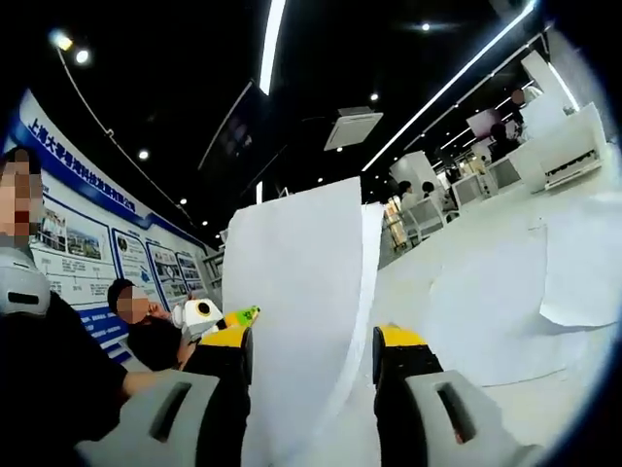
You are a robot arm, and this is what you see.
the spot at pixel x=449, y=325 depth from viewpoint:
6.6 inches
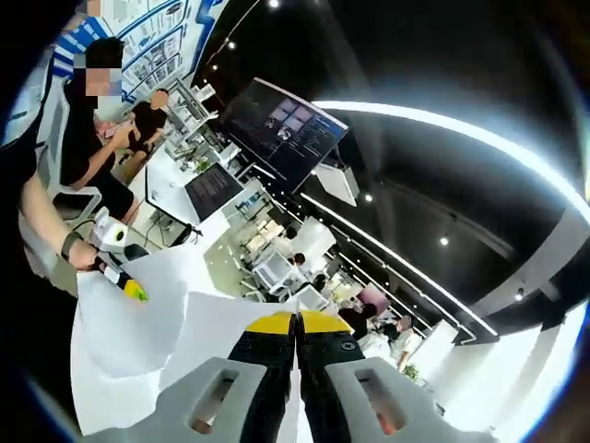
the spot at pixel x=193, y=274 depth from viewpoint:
12.8 inches
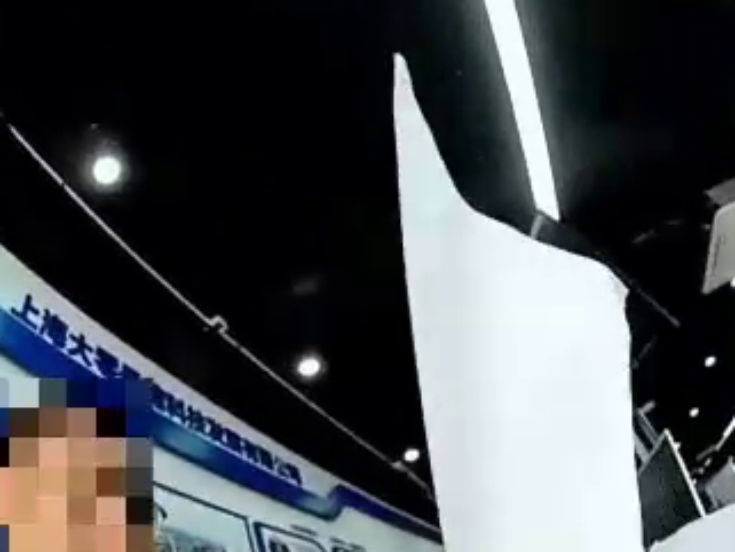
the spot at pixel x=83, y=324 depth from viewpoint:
72.8 inches
